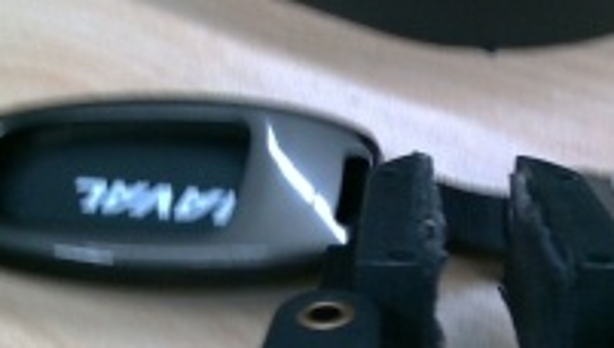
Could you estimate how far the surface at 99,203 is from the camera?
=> Roughly 0.125 meters.
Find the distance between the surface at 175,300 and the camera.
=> The depth is 0.131 meters.
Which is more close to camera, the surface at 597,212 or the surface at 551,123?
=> The surface at 597,212 is closer.
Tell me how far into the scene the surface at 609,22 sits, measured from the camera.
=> Maybe 0.140 meters.
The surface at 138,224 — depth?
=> I'd say 0.122 meters.
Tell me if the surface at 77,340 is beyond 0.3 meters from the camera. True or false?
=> false
